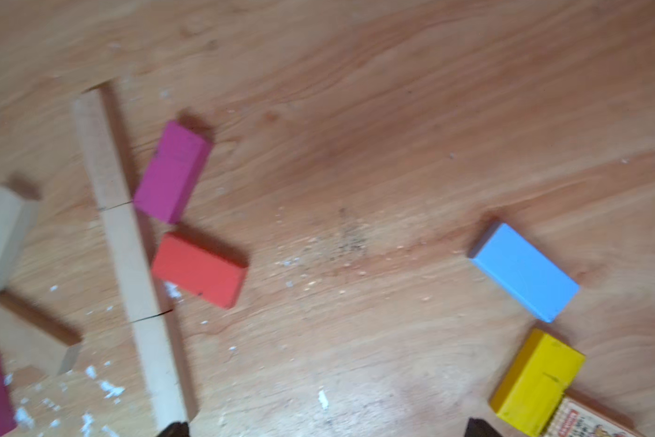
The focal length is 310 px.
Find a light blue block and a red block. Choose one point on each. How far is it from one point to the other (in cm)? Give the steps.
Light blue block: pixel (504, 255), depth ≈ 19.9 cm
Red block: pixel (202, 273), depth ≈ 21.7 cm
Offset in the image plane ≈ 19.9 cm
Depth offset = 21.7 − 19.9 = 1.8 cm
Straight-line distance = √(offset in the image plane² + depth offset²) = √(19.9² + 1.8²) = 20.0 cm
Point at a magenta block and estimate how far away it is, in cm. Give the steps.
Position in the image: (167, 183)
Opposite edges: (153, 216), (191, 132)
Span in the image = √((191 − 153)² + (216 − 132)²) = 92 px
True span ≈ 6.0 cm
Distance from the camera = focal length × true span ÷ span in the image = 310 × 6.0 ÷ 92 = 20.2 cm
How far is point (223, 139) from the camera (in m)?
0.226
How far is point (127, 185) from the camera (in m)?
0.222
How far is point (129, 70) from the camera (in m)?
0.230
